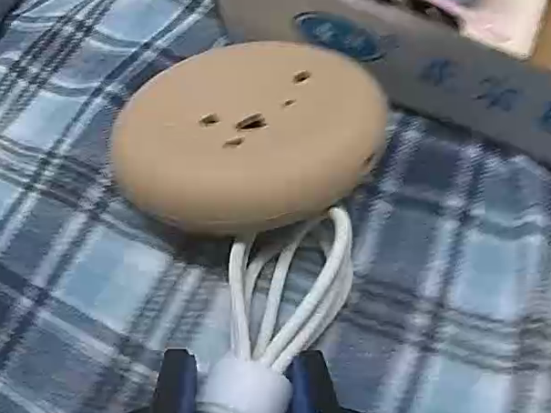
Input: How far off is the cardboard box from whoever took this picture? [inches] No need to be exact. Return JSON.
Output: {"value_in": 6}
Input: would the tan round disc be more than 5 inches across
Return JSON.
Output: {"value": false}
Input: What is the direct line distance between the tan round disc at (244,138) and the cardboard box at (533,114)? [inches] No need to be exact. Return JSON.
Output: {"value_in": 3}
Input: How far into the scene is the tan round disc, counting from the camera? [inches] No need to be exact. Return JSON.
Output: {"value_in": 6}
